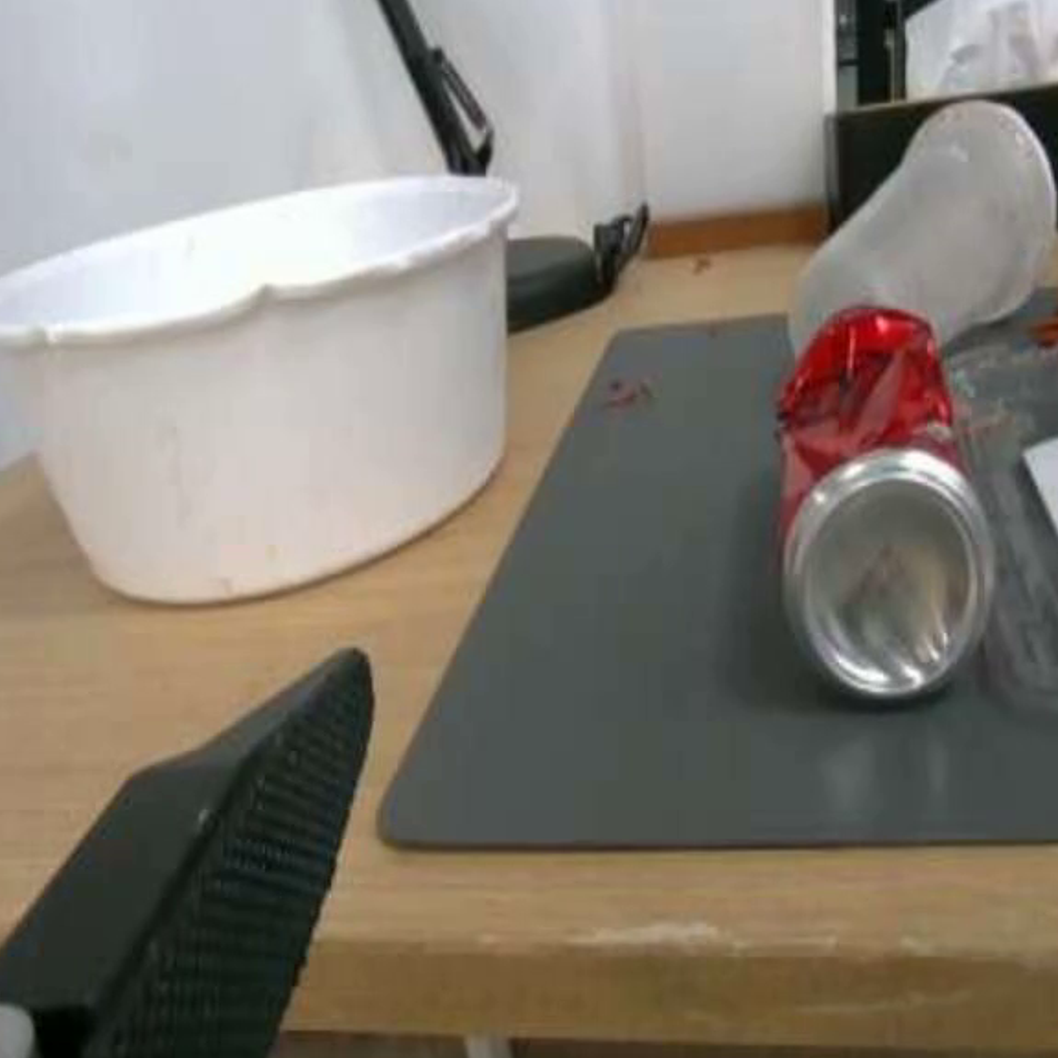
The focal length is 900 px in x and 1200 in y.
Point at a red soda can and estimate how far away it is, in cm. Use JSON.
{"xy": [882, 512], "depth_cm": 23.2}
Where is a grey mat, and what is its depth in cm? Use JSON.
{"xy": [644, 635], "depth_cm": 29.4}
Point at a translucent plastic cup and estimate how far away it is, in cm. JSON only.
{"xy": [939, 218], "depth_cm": 44.1}
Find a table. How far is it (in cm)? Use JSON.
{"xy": [0, 709], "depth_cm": 31.7}
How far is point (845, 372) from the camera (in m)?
0.336
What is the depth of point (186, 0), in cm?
79.0
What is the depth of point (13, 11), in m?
0.806
